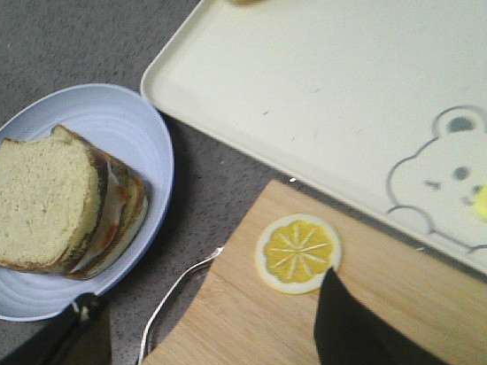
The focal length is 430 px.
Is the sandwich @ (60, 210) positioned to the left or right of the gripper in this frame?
Hmm, left.
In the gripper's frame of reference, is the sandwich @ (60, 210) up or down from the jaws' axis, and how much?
The gripper should go 48 mm down.
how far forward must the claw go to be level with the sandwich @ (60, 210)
Roughly 201 mm ahead of the tips.
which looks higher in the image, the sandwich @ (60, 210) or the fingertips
The sandwich @ (60, 210) is higher in the image.
